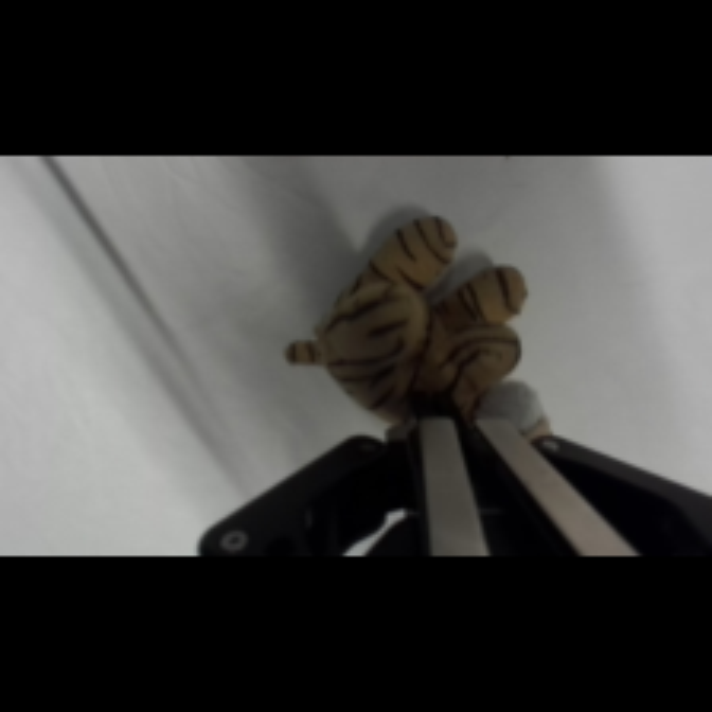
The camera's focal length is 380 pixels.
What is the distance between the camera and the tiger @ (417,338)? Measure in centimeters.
16 centimetres

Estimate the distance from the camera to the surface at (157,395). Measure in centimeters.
21 centimetres

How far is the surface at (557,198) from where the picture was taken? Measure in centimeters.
19 centimetres

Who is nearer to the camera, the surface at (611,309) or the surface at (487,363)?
The surface at (487,363)

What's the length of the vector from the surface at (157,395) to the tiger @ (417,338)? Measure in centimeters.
15 centimetres

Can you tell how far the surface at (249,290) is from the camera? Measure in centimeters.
20 centimetres

